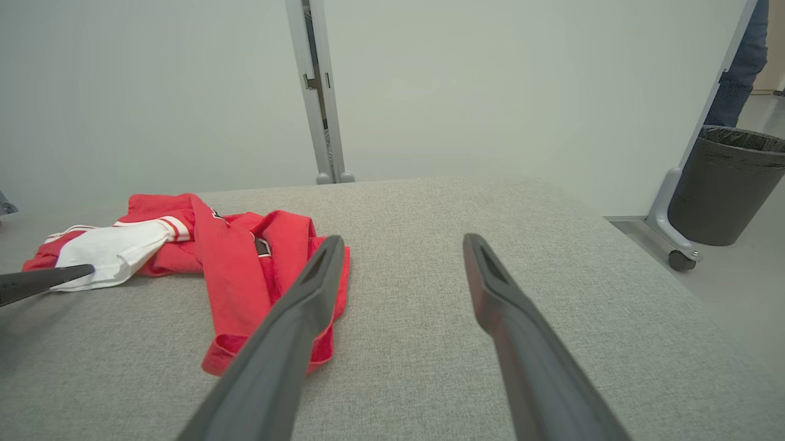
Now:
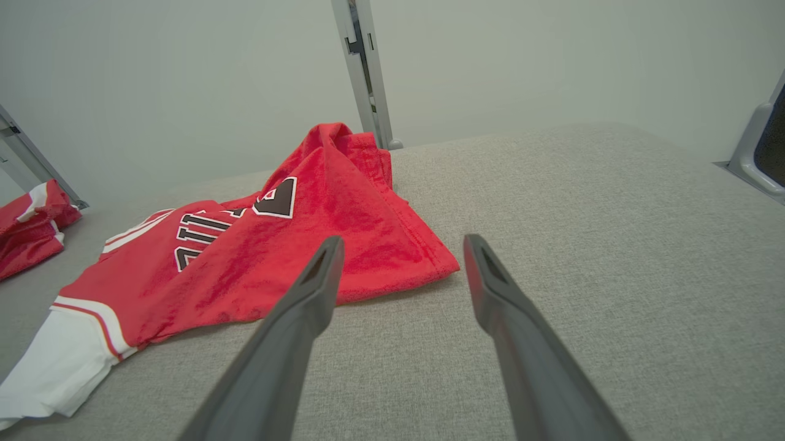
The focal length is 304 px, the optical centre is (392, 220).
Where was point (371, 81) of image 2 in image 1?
[326, 117]
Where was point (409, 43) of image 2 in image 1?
[364, 86]
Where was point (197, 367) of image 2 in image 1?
[80, 389]
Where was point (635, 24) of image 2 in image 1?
[563, 92]
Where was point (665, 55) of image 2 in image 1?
[588, 120]
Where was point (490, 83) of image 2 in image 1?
[437, 130]
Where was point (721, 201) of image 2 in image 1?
[598, 255]
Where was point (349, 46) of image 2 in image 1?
[307, 81]
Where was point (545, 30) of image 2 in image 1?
[486, 89]
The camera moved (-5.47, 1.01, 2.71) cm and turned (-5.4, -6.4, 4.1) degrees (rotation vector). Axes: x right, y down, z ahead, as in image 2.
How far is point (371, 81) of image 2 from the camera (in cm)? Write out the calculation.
Same point in image 1: (326, 117)
Lens distortion: small
Without the rotation = (326, 117) rotated by (5.4, 6.4, -4.1) degrees = (351, 90)
Disparity in x = 351 - 371 = -20 px
Pixels from centre = 351 - 392 = -41 px
Depth = (focal length × move right - pixels from centre × move ahead) / disparity = (304 × (-5.47) - (-41) × 2.71) / (-20) = (-1662.88 - (-111.11)) / (-20) = -1551.77 / (-20) = 77.6 cm
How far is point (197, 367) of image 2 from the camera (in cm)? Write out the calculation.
Same point in image 1: (80, 389)
Lens distortion: too large to triangulate
Estimated depth ≈ 23.1 cm
